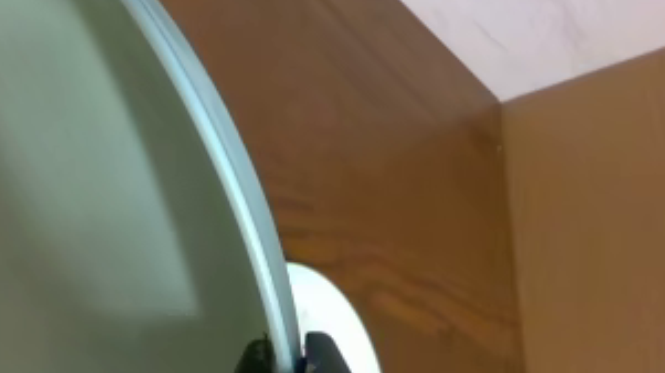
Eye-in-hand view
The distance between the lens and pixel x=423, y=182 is 69.7 centimeters.
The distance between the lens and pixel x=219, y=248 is 10.3 centimeters.
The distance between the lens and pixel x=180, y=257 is 10.7 centimeters.
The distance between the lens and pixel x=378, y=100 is 67.4 centimeters.
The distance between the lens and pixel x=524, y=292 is 79.4 centimeters.
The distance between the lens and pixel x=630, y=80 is 81.8 centimeters.
